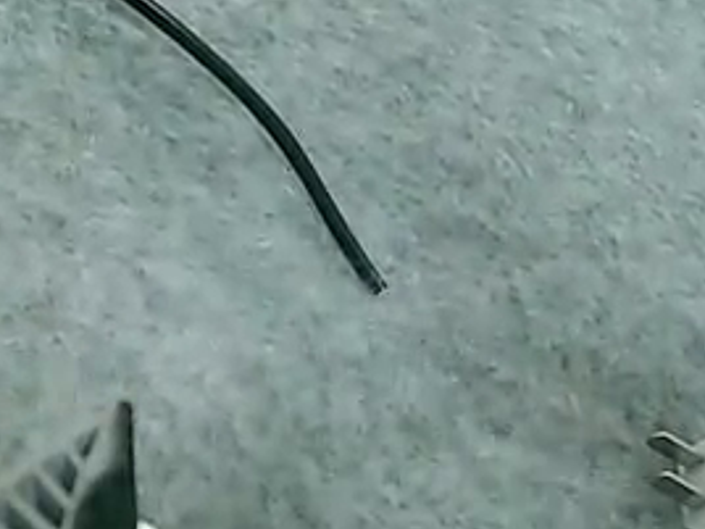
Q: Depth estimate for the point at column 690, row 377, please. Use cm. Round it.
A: Roughly 36 centimetres.
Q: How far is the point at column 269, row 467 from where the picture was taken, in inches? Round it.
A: Roughly 9 inches.
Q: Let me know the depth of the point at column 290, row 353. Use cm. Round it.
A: Roughly 26 centimetres.
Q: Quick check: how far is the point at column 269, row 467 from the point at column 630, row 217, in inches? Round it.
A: Roughly 8 inches.
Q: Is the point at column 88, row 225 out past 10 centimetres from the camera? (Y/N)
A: Y.
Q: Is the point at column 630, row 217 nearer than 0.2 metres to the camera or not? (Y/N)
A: N.
